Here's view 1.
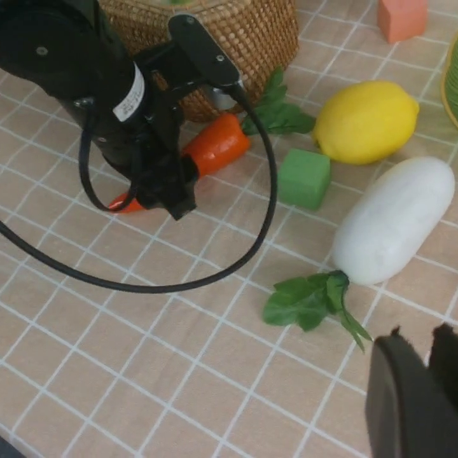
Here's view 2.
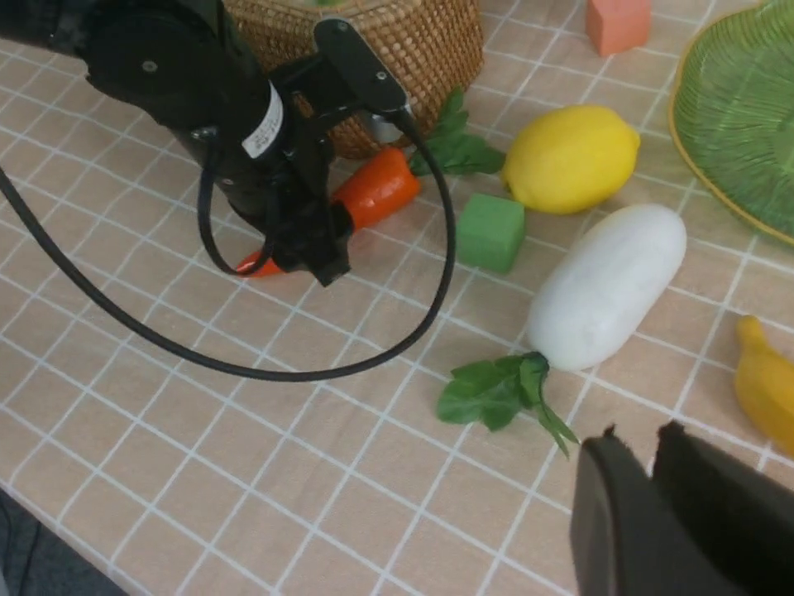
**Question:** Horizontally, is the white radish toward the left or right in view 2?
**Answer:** right

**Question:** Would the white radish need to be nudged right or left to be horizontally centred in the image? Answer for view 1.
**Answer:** left

